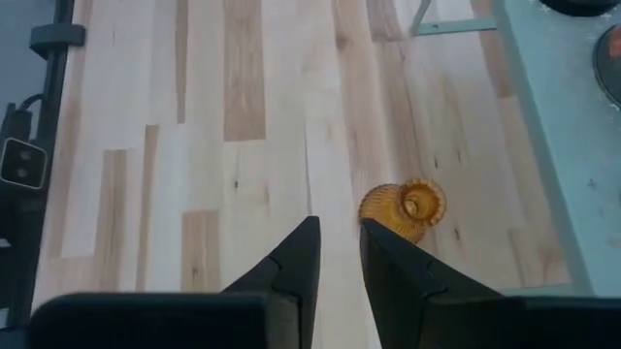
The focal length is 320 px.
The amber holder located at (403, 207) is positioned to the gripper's right.
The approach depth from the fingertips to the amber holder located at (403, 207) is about 120 millimetres.
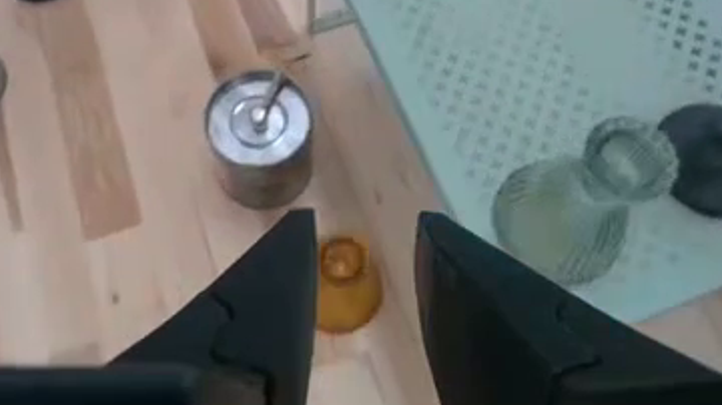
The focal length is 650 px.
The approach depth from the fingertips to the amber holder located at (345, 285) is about 256 millimetres.
